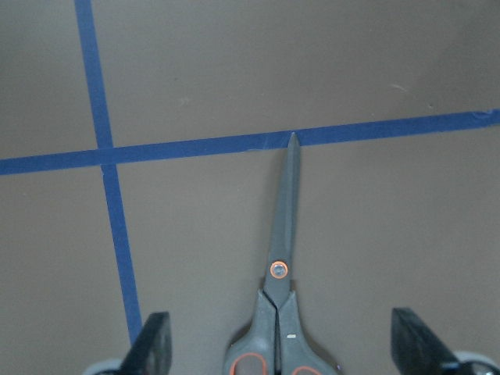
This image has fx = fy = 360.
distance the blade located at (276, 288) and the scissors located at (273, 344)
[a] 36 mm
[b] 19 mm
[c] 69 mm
[a]
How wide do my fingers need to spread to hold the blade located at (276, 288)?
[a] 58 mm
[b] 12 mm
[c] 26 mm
[b]
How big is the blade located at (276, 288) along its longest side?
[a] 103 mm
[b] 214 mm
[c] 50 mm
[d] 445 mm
[a]
